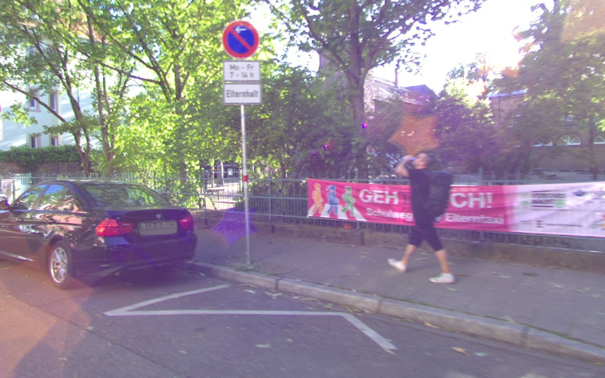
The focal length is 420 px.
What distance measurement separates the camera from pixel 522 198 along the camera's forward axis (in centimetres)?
617

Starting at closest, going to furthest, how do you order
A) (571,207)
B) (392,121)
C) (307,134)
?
(571,207), (392,121), (307,134)

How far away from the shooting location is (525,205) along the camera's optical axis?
241 inches

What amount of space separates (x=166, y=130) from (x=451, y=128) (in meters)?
7.87

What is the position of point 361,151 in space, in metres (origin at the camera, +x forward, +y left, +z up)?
(8.16, -1.13, 0.70)

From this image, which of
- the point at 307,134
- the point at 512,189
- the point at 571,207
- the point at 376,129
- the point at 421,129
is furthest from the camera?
the point at 307,134

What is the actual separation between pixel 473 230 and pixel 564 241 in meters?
1.32

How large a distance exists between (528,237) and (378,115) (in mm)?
3365

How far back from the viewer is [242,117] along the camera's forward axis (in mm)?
8435

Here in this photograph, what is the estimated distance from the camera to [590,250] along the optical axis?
562 centimetres

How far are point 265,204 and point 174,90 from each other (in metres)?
4.34

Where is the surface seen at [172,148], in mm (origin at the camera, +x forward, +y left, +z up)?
(10576, 3351, 1015)

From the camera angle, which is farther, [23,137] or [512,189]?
[23,137]

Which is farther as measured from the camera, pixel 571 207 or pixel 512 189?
pixel 512 189

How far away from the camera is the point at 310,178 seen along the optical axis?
28.0ft

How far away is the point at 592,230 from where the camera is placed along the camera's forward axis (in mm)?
5713

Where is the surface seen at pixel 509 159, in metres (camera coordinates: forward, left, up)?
(6.93, -3.28, 0.47)

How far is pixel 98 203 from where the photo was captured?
216 inches

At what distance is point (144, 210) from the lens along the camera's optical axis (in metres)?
5.32

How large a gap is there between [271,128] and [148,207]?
13.8 feet

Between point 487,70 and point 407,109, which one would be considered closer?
point 407,109

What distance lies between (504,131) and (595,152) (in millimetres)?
1755

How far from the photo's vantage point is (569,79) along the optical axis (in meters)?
7.88
